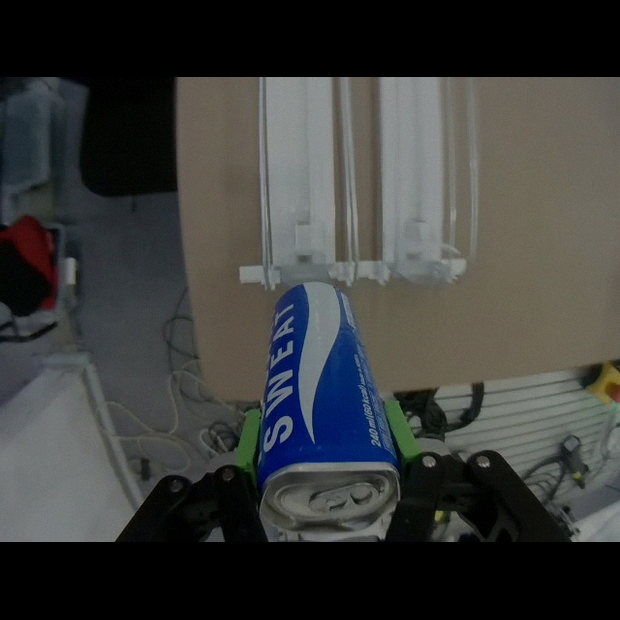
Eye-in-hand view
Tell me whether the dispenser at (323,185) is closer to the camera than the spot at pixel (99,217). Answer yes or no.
yes
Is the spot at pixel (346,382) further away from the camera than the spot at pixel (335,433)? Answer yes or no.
yes
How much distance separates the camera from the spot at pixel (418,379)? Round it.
It's roughly 0.43 meters from the lens.
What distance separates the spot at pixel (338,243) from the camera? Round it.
Maybe 0.36 meters.
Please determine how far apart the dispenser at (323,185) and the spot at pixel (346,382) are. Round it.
Roughly 0.26 meters in a straight line.
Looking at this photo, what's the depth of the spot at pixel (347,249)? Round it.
The camera is 0.36 meters from the spot at pixel (347,249).
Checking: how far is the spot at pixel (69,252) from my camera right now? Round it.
Depth: 1.20 meters.
